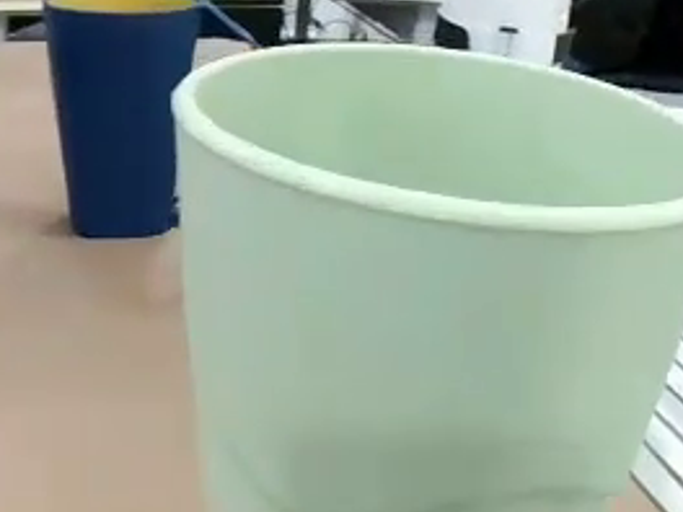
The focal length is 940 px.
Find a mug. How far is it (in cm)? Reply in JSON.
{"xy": [122, 109], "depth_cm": 41.9}
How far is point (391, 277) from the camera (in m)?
0.109
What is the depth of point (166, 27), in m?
0.412
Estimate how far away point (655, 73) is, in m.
2.546
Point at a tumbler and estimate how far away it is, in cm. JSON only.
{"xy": [443, 448], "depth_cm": 12.1}
